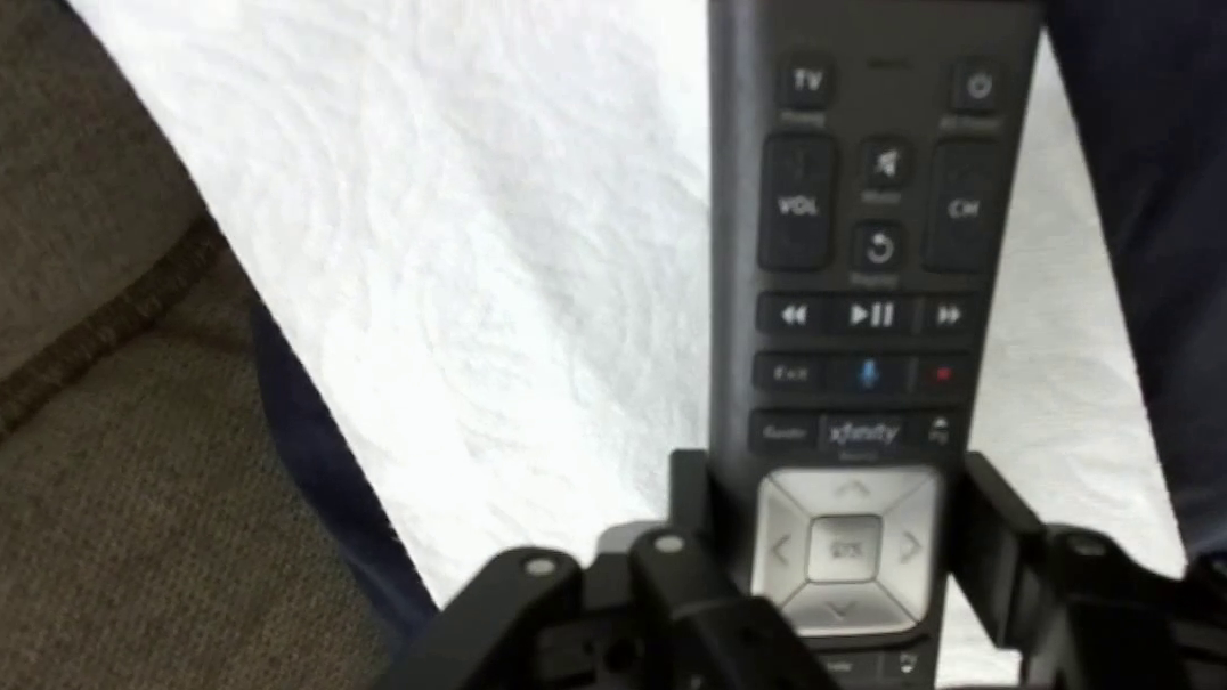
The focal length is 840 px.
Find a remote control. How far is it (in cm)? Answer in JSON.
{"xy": [869, 88], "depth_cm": 13.1}
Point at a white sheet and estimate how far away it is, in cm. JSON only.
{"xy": [443, 148], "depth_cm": 17.8}
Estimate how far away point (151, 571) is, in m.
0.242
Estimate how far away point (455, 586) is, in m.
0.211
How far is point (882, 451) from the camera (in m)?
0.153
